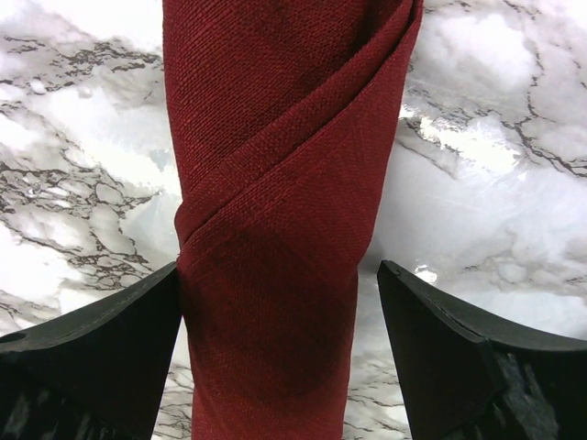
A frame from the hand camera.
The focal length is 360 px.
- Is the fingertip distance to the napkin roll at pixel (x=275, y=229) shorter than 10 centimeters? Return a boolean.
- True
